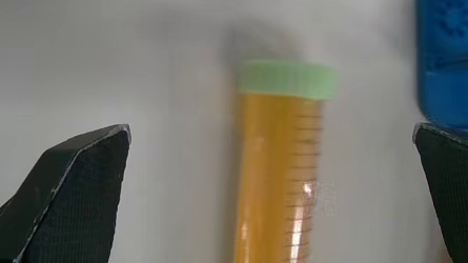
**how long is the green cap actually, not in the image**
4 centimeters

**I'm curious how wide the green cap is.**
1 centimeter

